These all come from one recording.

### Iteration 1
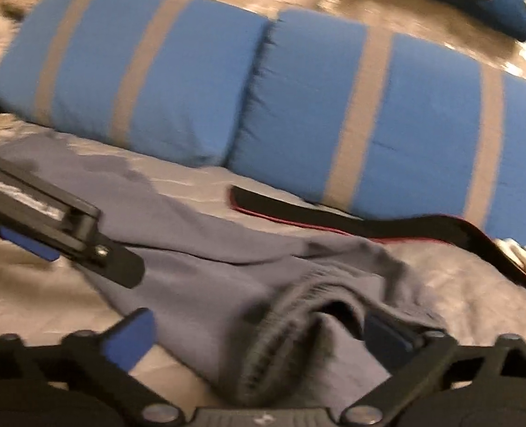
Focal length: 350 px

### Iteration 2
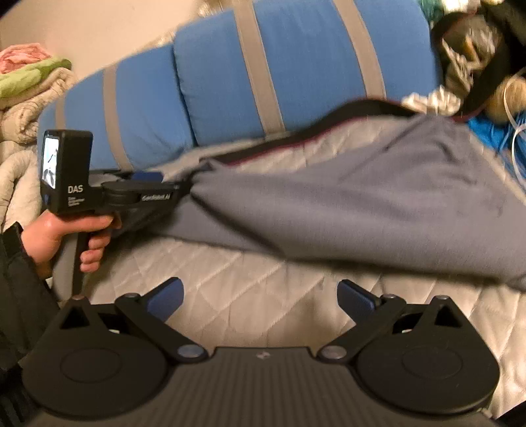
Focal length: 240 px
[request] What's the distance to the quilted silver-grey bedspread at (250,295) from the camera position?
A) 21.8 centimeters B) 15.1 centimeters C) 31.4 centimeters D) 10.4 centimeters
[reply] A
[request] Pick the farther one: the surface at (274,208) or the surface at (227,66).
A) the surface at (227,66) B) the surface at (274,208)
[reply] A
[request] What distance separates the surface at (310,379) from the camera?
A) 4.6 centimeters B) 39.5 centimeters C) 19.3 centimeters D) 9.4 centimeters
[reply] A
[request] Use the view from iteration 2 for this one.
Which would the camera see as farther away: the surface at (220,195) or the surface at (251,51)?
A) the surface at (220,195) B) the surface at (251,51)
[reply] B
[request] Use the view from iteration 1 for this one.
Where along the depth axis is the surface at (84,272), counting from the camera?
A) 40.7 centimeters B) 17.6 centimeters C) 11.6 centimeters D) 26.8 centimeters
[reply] D
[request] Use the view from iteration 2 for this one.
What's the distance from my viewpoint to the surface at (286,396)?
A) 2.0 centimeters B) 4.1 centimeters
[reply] B
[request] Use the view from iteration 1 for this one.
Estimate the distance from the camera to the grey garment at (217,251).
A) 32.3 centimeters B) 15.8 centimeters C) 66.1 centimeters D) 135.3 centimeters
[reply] A
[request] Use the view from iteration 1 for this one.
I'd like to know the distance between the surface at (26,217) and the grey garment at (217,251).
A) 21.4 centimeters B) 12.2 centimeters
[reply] A
